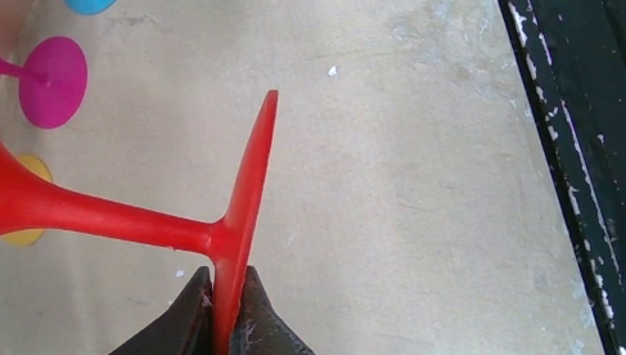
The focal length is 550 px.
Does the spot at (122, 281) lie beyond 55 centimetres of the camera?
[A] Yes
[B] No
B
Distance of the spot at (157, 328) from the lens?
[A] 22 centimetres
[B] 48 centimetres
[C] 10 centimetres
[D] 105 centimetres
C
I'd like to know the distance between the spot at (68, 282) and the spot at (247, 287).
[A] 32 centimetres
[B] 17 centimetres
A
